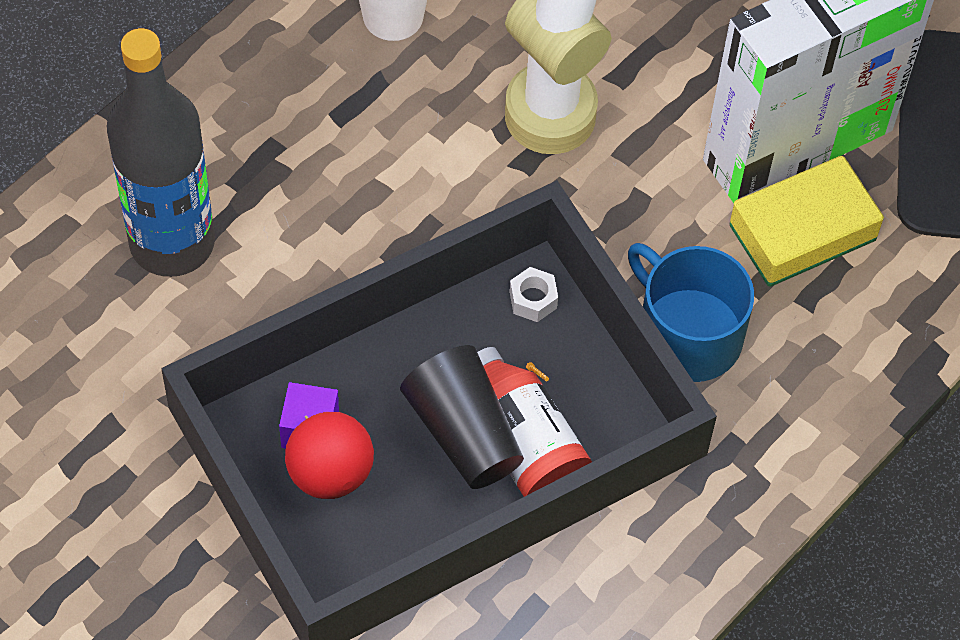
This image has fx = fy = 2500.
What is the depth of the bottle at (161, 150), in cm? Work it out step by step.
Real span ≈ 7.4 cm
Endpoints: (113, 160), (202, 143)
Span in pixels = √((202 - 113)² + (160 - 143)²) = 91 px
Distance = focal length · real span / span in pixels = 2500 · 7.4 / 91 = 203.3 cm
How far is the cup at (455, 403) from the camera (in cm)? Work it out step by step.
Real span ≈ 11.5 cm
Endpoints: (432, 357), (494, 482)
Span in pixels = √((494 - 432)² + (482 - 357)²) = 140 px
Distance = focal length · real span / span in pixels = 2500 · 11.5 / 140 = 205.4 cm
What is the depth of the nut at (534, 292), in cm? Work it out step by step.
Real span ≈ 4.6 cm
Endpoints: (534, 268), (534, 320)
Span in pixels = 320 - 268 = 52 px
Distance = focal length · real span / span in pixels = 2500 · 4.6 / 52 = 221.2 cm
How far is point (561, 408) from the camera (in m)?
2.140
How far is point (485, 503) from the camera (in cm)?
209.6
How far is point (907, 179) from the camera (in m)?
2.251
